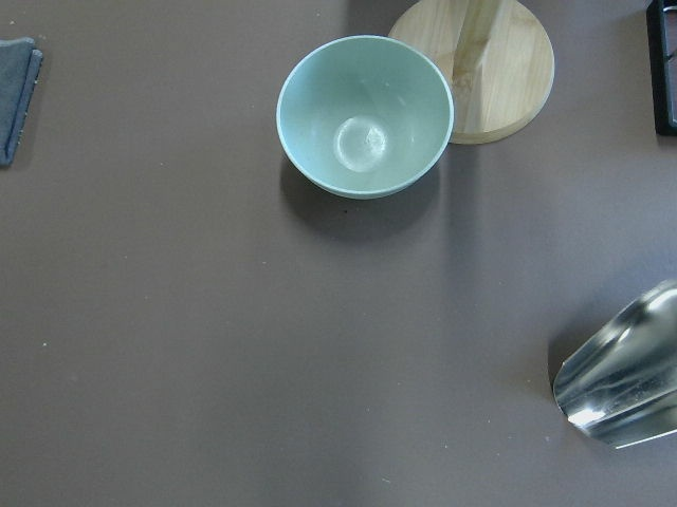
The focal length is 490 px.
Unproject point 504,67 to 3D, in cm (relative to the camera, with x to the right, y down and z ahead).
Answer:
(14.4, -16.3, 43.0)

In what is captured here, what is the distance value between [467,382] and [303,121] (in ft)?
0.809

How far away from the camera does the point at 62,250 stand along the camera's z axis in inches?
16.54

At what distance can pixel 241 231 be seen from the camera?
16.40 inches

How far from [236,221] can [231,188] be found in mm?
30

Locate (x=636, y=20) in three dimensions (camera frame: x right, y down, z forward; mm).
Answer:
(271, -212, 444)

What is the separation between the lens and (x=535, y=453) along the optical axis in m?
0.366

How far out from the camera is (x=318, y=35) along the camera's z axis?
456 mm

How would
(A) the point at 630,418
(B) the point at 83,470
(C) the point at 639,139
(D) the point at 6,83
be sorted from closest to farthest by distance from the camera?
1. (A) the point at 630,418
2. (B) the point at 83,470
3. (C) the point at 639,139
4. (D) the point at 6,83

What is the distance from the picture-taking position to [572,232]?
0.402 meters

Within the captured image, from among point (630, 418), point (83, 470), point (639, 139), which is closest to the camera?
point (630, 418)

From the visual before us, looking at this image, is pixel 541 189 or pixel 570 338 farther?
pixel 541 189

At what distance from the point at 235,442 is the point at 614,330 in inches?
11.64

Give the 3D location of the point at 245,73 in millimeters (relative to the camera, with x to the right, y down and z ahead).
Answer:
(-87, -165, 451)

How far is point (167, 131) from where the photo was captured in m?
0.441

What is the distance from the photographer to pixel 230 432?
38.0 cm

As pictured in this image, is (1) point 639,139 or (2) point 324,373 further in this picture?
(1) point 639,139

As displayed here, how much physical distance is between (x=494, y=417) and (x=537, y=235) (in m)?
0.151

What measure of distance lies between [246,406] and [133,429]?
91mm

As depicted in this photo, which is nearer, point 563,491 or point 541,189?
point 563,491

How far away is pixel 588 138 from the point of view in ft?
1.380

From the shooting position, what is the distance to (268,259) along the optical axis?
0.410 meters

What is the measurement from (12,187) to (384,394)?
37.3 centimetres
